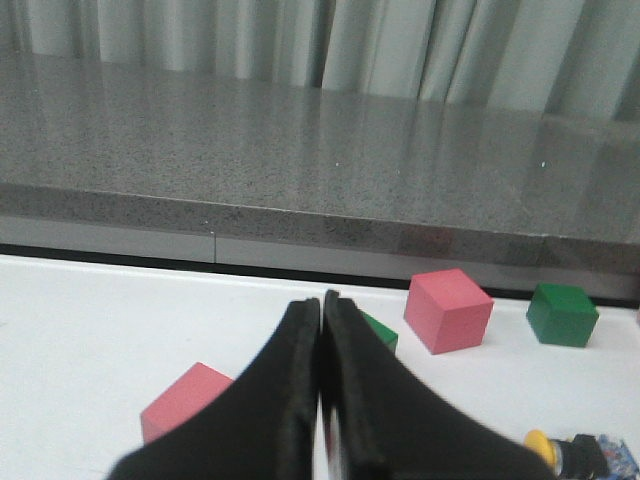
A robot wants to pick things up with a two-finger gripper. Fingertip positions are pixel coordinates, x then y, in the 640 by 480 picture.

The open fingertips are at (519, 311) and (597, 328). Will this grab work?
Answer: Yes

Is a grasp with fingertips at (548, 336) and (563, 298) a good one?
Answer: No

